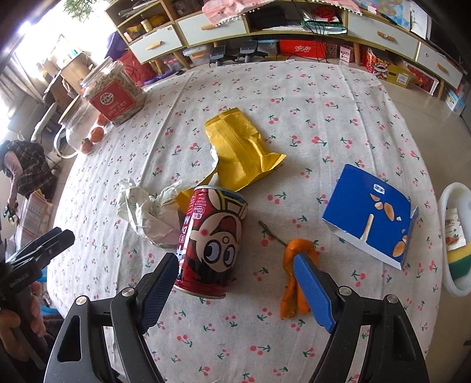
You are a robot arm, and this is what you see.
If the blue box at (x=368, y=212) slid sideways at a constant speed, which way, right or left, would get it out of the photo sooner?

Right.

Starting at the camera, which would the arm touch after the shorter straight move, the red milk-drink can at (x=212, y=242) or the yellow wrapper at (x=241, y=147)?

The red milk-drink can.

